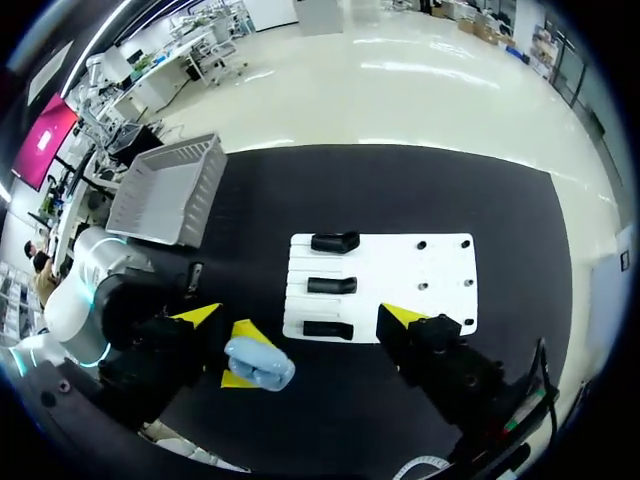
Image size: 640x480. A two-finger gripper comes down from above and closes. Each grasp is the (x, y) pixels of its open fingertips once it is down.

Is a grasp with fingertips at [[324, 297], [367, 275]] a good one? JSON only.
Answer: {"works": false, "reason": "slips"}

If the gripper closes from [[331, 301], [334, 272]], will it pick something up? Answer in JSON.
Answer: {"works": true}

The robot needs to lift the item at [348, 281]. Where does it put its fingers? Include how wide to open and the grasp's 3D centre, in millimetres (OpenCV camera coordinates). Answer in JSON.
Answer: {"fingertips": [[331, 301], [333, 272]], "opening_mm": 41, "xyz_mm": [33, 73, 283]}

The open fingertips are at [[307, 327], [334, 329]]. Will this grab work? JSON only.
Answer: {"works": false, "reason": "too_narrow"}

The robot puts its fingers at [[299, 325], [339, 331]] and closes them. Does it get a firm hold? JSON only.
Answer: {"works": false, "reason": "finger_hits_object"}

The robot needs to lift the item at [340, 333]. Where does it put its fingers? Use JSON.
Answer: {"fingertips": [[328, 343], [330, 313]]}

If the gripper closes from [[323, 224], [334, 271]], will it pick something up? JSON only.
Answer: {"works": true}

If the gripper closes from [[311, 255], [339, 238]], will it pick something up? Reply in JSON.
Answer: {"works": false, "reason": "finger_hits_object"}

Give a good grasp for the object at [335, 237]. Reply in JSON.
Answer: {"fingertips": [[336, 231], [336, 262]]}

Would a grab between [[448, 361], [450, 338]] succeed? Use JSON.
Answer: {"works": false, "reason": "misses"}

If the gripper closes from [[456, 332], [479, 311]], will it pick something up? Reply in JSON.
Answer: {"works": false, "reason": "slips"}

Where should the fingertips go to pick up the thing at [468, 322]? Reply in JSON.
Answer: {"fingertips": [[468, 332], [469, 310]]}

